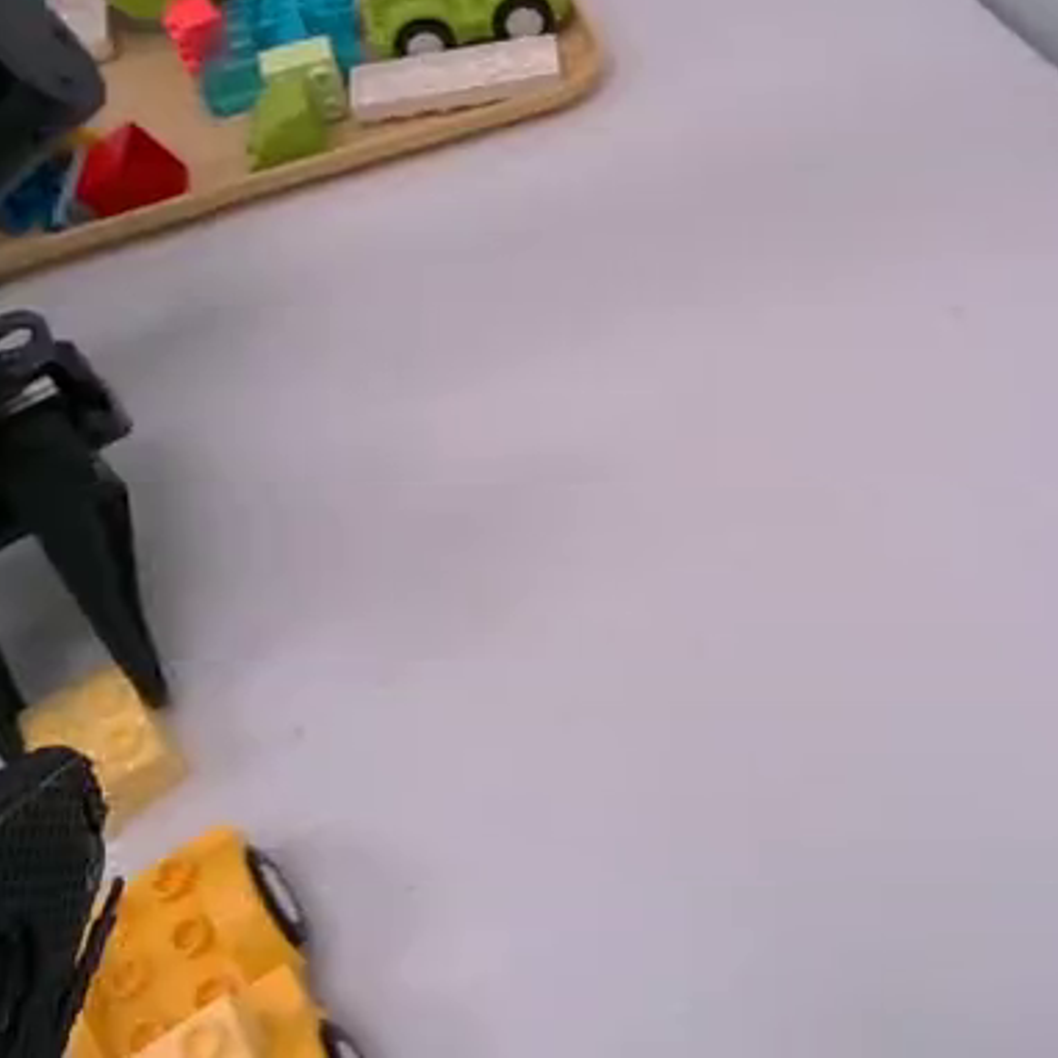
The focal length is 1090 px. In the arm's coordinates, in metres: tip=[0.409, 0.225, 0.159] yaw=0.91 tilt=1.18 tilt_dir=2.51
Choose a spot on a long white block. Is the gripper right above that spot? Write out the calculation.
Long white block: at (455, 78)
Where the gripper would land: below the picture
Error right in the picture ≈ -0.089 m
Error up in the picture ≈ 0.400 m
Picture right, in the arm's axes = (cos(yaw), sin(yaw)) = (cos(0.91), sin(0.91)) = (0.614, 0.790)
Picture up, in the arm's axes = (-sin(yaw), cos(yaw)) = (-0.790, 0.614)
Move = error right × picture right + error up × picture up = -0.089 × (0.614, 0.790) + 0.400 × (-0.790, 0.614) = (-0.371, 0.175) m
New position = tip + move = (0.409, 0.225) + (-0.371, 0.175) = (0.038, 0.400) m
Length of the move = √((-0.371)² + 0.175²) = 0.410 m
Lined up (within 0.02 m)? 0.410 ≥ 0.02, so no
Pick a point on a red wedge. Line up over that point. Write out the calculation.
Red wedge: at (131, 175)
Where the gripper would land: below the picture
Error right in the picture ≈ -0.219 m
Error up in the picture ≈ 0.336 m
Picture right, in the arm's axes = (cos(yaw), sin(yaw)) = (cos(0.91), sin(0.91)) = (0.614, 0.790)
Picture up, in the arm's axes = (-sin(yaw), cos(yaw)) = (-0.790, 0.614)
Move = error right × picture right + error up × picture up = -0.219 × (0.614, 0.790) + 0.336 × (-0.790, 0.614) = (-0.400, 0.033) m
New position = tip + move = (0.409, 0.225) + (-0.400, 0.033) = (0.009, 0.258) m
Length of the move = √((-0.400)² + 0.033²) = 0.401 m
Lined up before moving (within 0.02 m)? 0.401 ≥ 0.02, so no
